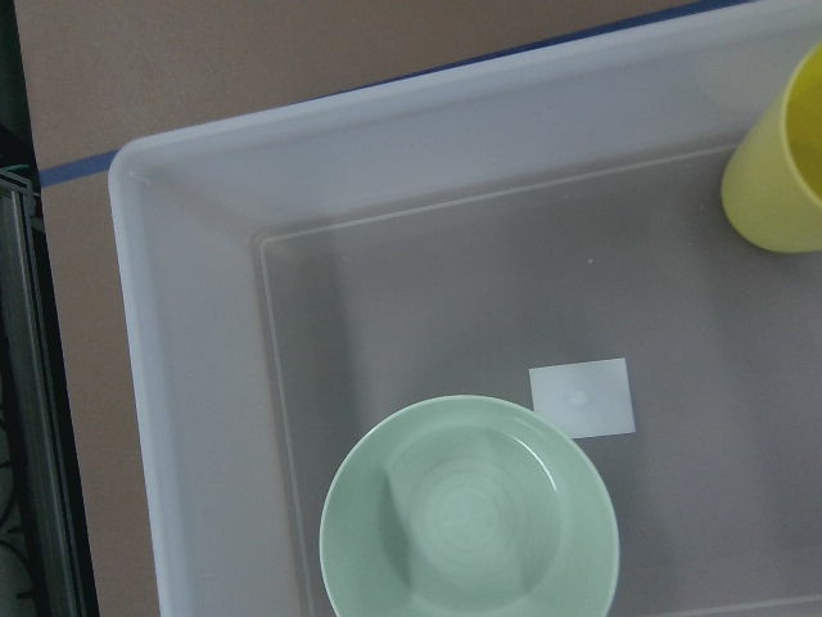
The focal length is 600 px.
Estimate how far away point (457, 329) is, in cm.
29.1
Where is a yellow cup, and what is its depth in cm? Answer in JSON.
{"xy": [776, 167], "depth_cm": 21.2}
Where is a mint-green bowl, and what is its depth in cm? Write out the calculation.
Position in the image: (469, 514)
Opposite edges: (324, 506), (613, 506)
Apparent size = 613 − 324 = 289 px
True size ≈ 12.1 cm
Distance = focal length × true size ÷ apparent size = 600 × 12.1 ÷ 289 = 25.1 cm
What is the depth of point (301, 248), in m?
0.304
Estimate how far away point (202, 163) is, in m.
0.232
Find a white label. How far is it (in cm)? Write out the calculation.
Position in the image: (583, 397)
Opposite edges: (533, 406), (629, 395)
Apparent size = √((629 − 533)² + (406 − 395)²) = 97 px
True size ≈ 4.4 cm
Distance = focal length × true size ÷ apparent size = 600 × 4.4 ÷ 97 = 27.2 cm
